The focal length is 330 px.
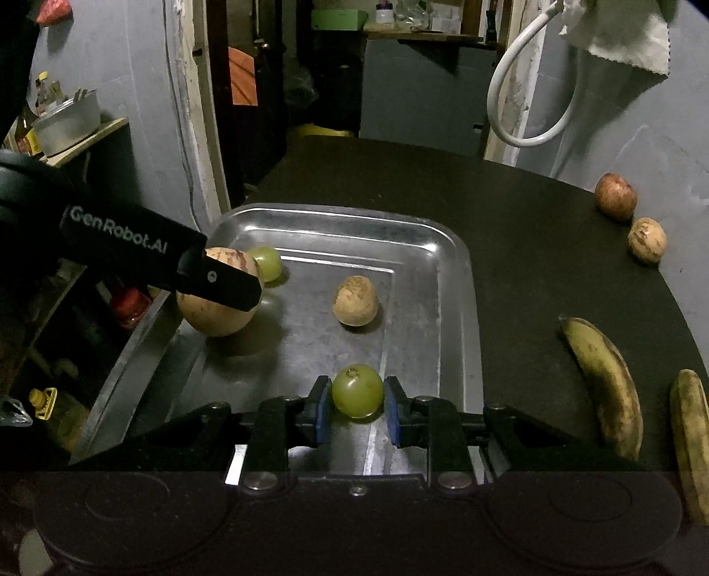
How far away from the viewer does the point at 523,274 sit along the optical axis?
24.5cm

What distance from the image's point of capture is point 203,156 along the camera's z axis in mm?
728

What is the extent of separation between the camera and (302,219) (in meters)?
0.262

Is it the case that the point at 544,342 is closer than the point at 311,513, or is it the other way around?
the point at 311,513

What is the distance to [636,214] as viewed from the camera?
1.069ft

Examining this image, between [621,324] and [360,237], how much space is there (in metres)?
0.236

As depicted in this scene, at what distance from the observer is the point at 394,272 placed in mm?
236

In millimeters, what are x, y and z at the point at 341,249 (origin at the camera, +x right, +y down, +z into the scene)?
(-13, -44, 252)

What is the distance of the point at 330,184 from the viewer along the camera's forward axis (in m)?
0.322

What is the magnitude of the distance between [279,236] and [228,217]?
48 millimetres

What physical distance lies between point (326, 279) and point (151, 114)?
0.798 meters

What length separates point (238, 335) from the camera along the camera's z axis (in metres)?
0.195

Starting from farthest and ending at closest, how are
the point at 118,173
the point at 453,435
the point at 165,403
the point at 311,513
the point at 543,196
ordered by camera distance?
the point at 118,173, the point at 543,196, the point at 165,403, the point at 453,435, the point at 311,513

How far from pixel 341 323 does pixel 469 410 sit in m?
0.094

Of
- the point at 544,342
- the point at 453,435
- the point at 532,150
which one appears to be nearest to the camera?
the point at 453,435

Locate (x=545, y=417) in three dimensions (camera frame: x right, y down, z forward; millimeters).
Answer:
(109, 65, 163)

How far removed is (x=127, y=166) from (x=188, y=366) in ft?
2.995

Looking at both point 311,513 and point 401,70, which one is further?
point 401,70

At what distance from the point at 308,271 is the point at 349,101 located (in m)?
1.445

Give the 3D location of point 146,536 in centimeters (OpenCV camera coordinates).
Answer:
(-3.3, 3.6, 3.4)

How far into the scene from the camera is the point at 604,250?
0.283 metres

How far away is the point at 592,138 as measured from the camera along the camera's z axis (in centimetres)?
42.4

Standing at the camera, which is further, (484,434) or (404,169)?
(404,169)
